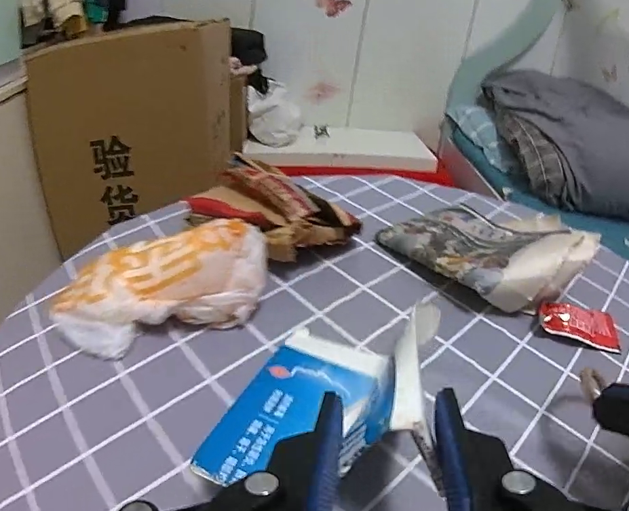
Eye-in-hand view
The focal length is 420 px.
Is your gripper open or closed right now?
It is open.
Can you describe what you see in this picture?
I see crumpled packaging, a plastic bag and a torn blue and white box on a table with a grey checked cover, with a large cardboard box and a bed behind it.
Find how much deeper point [336, 141] is than the grey duvet at [606, 158] in this image.
19 in.
The cardboard box at [132, 123]: less than 50 in from camera? True or false?
True.
Let me know the depth of the grey checked table at [110, 388].
8 in.
Quick one: point [153, 118] nearer the lens than point [228, 474]? True or false?
False.
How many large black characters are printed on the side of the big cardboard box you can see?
Two characters.
